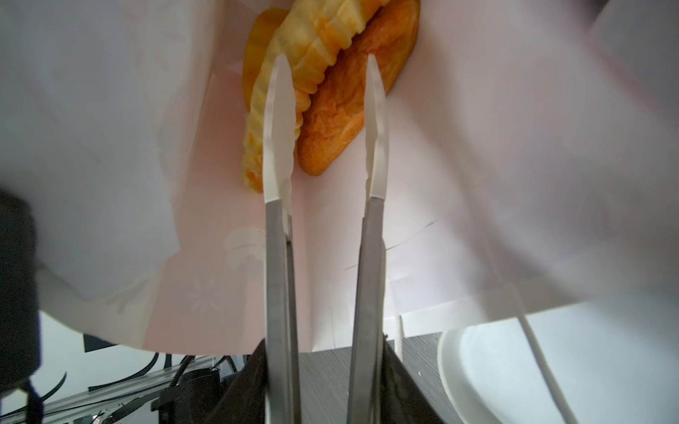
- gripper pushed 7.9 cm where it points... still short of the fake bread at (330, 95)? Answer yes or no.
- yes
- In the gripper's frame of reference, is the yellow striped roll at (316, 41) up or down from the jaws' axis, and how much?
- up by 11.1 cm
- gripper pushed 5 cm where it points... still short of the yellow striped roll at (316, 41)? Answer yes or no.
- yes
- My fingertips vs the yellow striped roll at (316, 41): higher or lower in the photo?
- lower
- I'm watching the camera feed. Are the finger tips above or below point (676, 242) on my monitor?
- below
